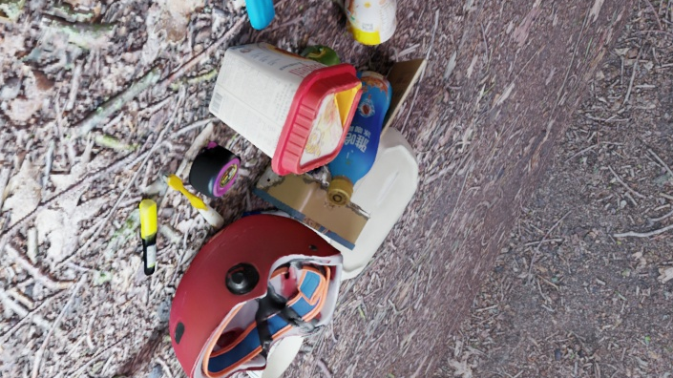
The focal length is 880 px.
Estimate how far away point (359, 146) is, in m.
1.092
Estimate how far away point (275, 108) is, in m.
0.854
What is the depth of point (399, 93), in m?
1.232
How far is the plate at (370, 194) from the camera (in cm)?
136.5
